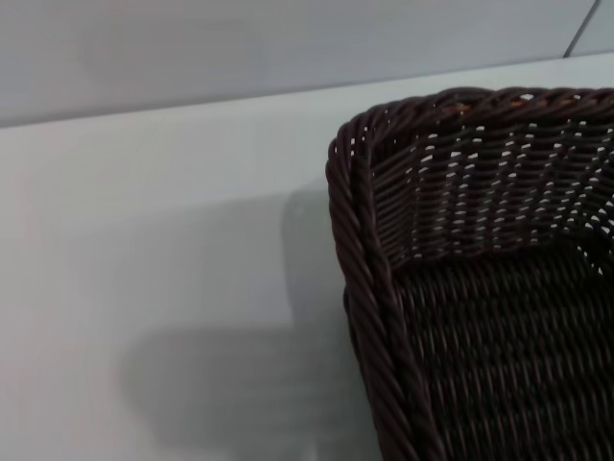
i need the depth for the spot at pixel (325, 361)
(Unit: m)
0.339m
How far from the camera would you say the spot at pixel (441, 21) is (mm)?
411mm
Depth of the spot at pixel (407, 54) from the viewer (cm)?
43.0cm
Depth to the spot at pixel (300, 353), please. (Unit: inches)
13.4in
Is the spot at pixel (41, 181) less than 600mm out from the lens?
yes
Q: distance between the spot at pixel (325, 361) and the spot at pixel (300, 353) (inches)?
0.6in
